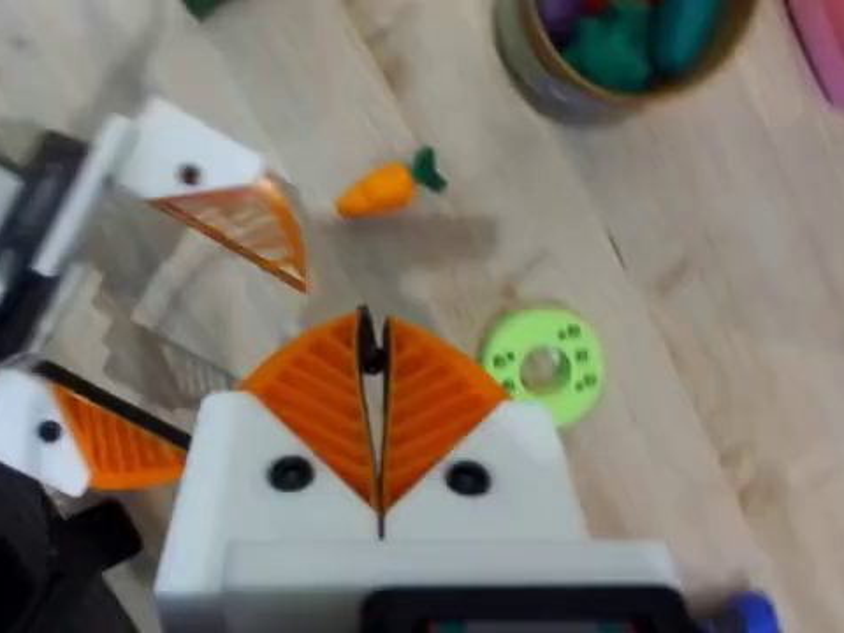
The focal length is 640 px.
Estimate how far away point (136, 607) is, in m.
0.47
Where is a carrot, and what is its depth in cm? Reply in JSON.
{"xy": [380, 194], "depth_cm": 42.7}
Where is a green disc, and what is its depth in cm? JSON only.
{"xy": [540, 336], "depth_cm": 45.4}
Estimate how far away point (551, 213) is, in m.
0.47
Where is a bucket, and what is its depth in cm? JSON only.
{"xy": [563, 95], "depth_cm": 40.0}
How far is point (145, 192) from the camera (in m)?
0.27
